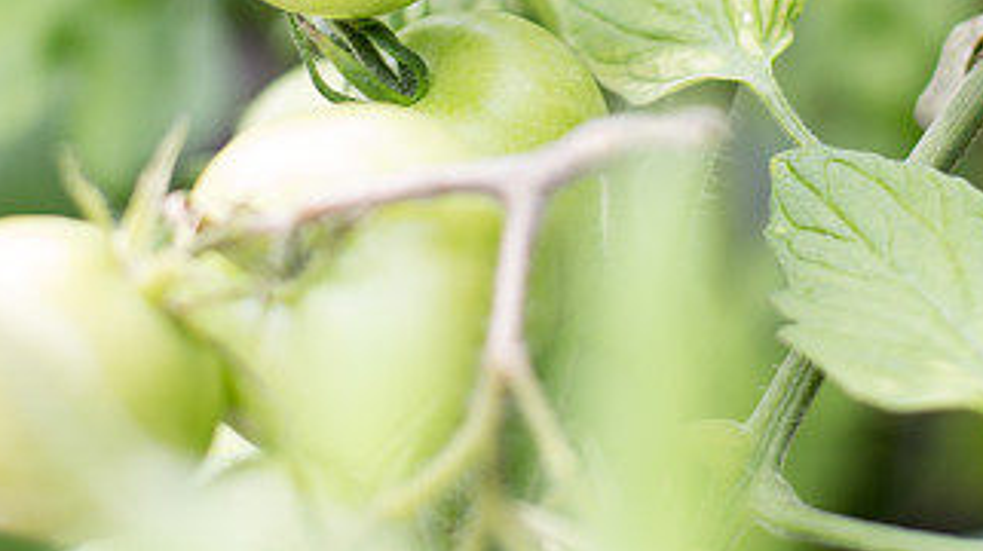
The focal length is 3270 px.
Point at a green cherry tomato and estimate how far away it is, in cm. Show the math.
Position in the image: (359, 301)
Edges: (344, 105), (359, 500)
Apparent span = sqrt((359 - 344)**2 + (500 - 105)**2) = 395 px
Real span ~ 4.0 cm
Distance = focal length * real span / apparent span = 3270 * 4.0 / 395 = 33.1 cm
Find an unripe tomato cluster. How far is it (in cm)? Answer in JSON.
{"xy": [405, 286], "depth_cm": 33.0}
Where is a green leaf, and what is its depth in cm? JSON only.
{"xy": [911, 283], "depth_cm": 34.9}
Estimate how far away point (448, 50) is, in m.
0.38
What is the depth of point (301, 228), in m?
0.33
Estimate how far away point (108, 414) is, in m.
0.32
